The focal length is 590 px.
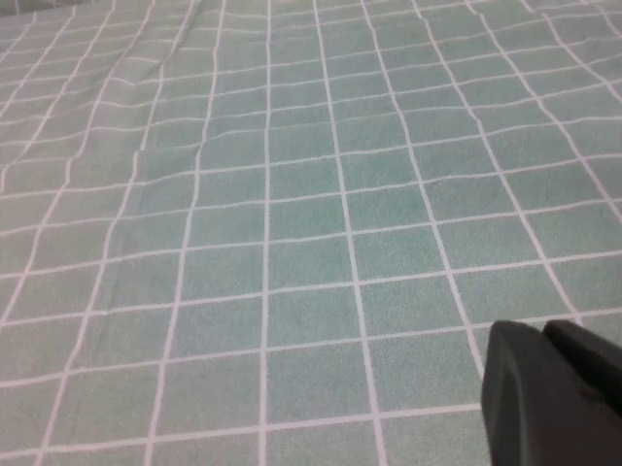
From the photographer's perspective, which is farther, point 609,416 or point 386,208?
point 386,208

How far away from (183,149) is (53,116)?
142 mm

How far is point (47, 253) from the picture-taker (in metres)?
0.353

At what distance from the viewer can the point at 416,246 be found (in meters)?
0.315

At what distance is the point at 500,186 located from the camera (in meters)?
0.342

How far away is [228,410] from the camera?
256 millimetres

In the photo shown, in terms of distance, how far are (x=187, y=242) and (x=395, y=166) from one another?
0.138 m

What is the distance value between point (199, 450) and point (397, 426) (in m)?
0.082

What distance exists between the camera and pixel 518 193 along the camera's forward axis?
0.336 meters

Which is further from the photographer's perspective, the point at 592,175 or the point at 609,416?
the point at 592,175

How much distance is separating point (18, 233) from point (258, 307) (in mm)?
176

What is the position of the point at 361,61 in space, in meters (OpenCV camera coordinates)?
(0.045, -0.150, 0.491)

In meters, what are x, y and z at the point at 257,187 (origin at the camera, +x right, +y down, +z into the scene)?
(-0.032, -0.034, 0.375)

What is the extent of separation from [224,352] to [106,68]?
370 millimetres

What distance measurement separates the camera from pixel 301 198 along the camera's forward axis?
36.0 cm

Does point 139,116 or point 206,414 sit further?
point 139,116

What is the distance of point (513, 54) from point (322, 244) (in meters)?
0.254

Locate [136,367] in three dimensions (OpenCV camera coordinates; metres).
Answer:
(-0.081, 0.060, 0.280)

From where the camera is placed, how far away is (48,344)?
0.982 ft

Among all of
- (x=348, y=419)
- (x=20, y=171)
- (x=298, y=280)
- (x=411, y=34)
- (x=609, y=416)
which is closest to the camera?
(x=609, y=416)

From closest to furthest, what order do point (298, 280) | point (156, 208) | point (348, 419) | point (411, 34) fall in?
1. point (348, 419)
2. point (298, 280)
3. point (156, 208)
4. point (411, 34)

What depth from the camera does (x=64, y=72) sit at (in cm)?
55.3

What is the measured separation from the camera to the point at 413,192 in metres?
0.350
